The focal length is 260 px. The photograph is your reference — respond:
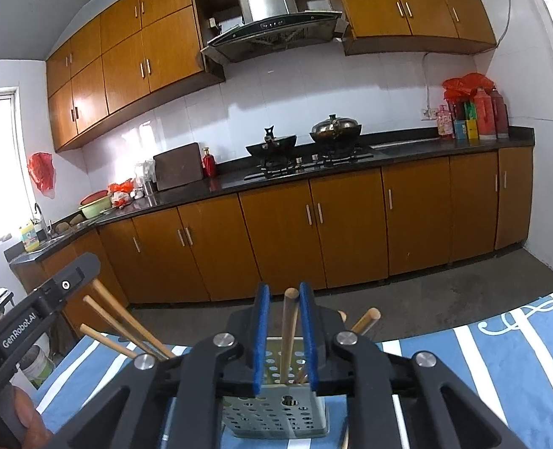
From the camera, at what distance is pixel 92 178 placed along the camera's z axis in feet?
6.87

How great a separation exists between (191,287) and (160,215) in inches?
20.36

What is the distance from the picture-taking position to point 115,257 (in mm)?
1629

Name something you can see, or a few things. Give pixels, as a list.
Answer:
- blue-striped worktop [516, 373]

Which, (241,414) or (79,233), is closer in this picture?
(241,414)

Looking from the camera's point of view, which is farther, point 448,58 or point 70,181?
point 70,181

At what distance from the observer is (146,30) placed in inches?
48.63

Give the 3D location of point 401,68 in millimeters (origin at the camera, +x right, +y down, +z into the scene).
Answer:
(905, -1142, 1483)

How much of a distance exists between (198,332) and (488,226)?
194.3 cm

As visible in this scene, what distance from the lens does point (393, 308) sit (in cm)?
126.3

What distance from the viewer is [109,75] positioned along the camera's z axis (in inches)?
53.91

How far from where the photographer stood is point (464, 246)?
51.48 inches

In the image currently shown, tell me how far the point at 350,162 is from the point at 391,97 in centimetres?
80.0

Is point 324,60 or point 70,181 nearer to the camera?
point 324,60

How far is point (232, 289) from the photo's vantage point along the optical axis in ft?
5.21

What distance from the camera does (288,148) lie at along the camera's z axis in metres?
1.48

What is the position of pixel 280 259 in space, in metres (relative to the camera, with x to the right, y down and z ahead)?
(0.021, 0.199, 1.473)

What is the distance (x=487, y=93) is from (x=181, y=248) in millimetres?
2261
